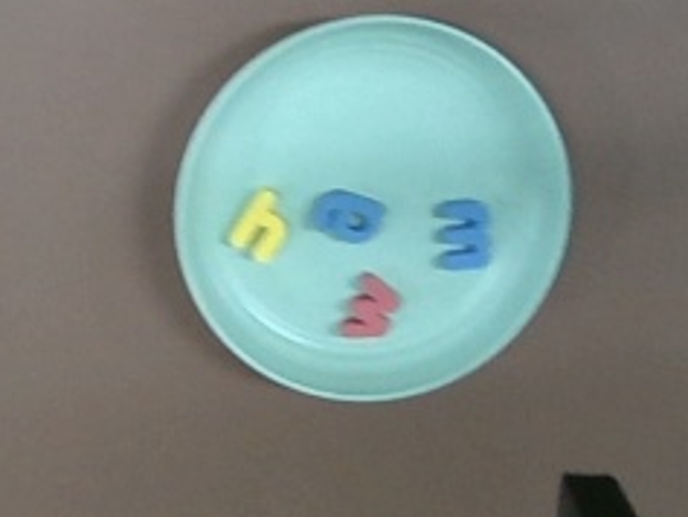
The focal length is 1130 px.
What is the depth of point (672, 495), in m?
0.645
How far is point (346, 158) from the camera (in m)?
0.574
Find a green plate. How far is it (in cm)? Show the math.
Location: (402, 114)
Edge pixels: (175, 207), (570, 207)
Apparent span = 570 − 175 = 395 px
Physical span ≈ 20.0 cm
Depth = focal length × physical span / apparent span = 1130 × 20.0 / 395 = 57.2 cm
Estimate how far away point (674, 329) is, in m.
0.624
